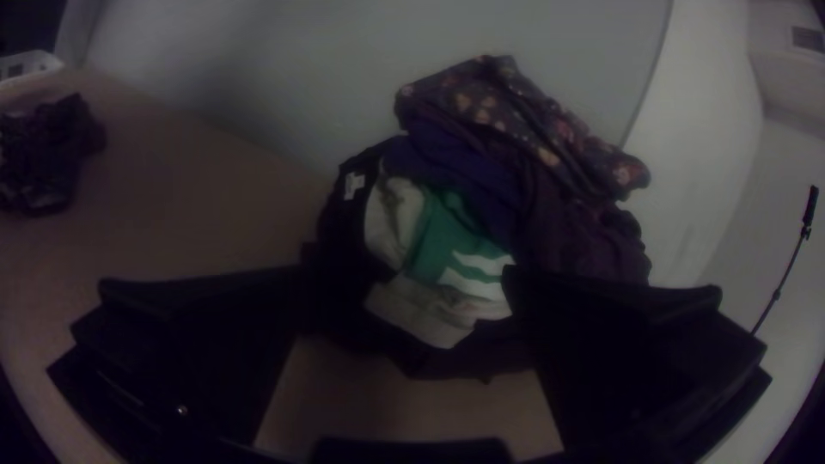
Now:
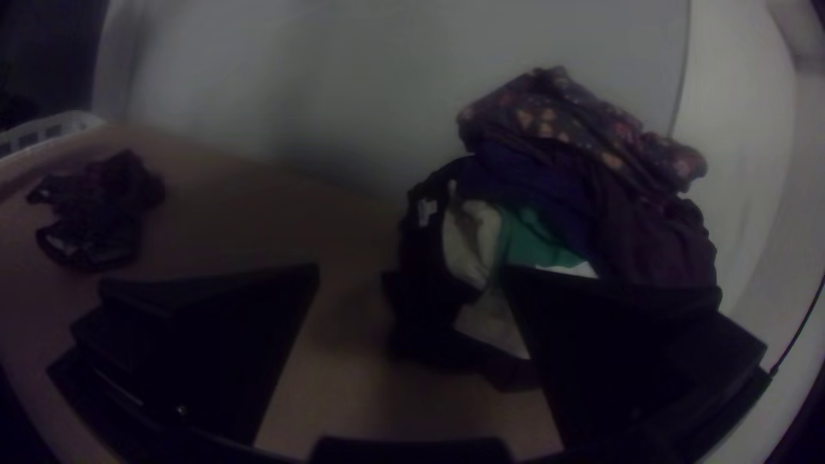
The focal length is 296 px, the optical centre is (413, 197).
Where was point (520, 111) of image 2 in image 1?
[460, 94]
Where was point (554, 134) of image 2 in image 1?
[491, 121]
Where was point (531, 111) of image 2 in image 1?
[471, 96]
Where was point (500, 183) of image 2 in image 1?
[428, 163]
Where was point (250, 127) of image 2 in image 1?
[198, 83]
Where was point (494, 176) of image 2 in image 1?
[422, 156]
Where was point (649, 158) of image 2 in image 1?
[588, 161]
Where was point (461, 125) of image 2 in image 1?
[397, 102]
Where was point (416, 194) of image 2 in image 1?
[347, 168]
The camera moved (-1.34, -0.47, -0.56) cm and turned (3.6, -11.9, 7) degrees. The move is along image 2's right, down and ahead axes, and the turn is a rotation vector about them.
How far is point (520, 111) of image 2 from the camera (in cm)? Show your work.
Same point in image 1: (460, 94)
Lens distortion: too large to triangulate
Depth by eye ~ 23.2 cm
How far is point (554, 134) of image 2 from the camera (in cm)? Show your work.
Same point in image 1: (491, 121)
Lens distortion: too large to triangulate
Depth by eye ~ 20.7 cm
